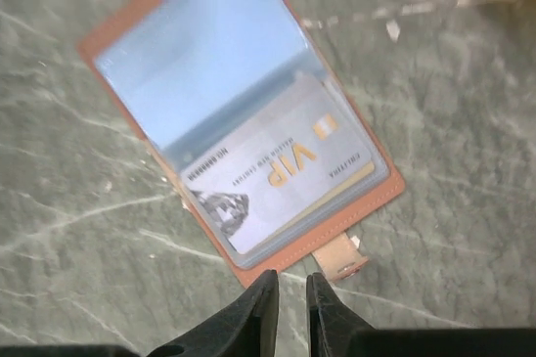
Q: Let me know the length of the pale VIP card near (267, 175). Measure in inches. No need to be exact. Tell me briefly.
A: I'd put the pale VIP card near (267, 175) at 3 inches.
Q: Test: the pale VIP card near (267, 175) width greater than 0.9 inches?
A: yes
